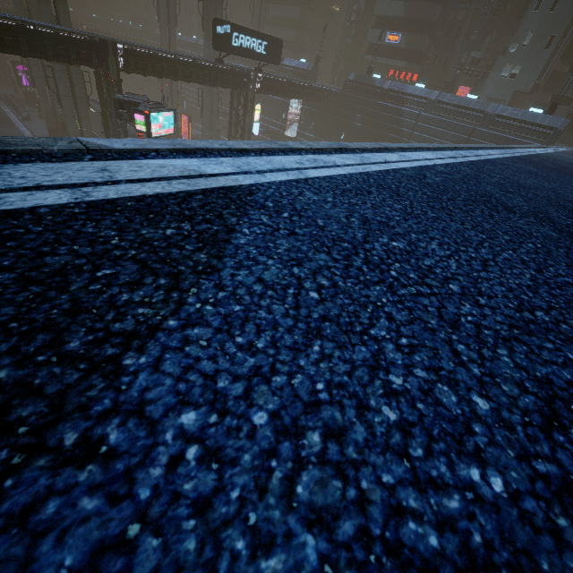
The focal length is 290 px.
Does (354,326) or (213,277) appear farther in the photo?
(213,277)

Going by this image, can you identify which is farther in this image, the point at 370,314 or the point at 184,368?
the point at 370,314

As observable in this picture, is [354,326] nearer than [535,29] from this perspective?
Yes

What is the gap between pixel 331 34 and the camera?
5678 centimetres

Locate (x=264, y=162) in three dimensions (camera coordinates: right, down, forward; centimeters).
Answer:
(-21, -119, 276)

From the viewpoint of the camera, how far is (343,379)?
920mm

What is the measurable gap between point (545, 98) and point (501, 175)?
56.9m

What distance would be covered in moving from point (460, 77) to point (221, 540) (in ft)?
172

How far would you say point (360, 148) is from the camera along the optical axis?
14.5 ft

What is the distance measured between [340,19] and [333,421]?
77.1 metres

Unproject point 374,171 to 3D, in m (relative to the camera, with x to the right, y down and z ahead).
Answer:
(1.04, -1.35, 3.37)

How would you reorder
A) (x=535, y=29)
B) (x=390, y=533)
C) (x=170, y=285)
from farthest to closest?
(x=535, y=29), (x=170, y=285), (x=390, y=533)

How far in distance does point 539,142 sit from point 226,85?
29960 millimetres

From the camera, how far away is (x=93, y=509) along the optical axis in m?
0.56

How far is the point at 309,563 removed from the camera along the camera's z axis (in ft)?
1.83

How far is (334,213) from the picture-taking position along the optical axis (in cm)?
205

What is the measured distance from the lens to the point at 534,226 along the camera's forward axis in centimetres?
280

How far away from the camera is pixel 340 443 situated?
2.48 feet

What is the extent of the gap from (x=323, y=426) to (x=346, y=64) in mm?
60997

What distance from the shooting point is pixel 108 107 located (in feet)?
79.0

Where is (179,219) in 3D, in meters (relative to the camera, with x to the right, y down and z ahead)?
(-0.58, -0.36, 1.54)

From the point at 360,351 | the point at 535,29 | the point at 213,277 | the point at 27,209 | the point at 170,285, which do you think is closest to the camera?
the point at 360,351

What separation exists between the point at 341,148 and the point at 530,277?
10.0 ft
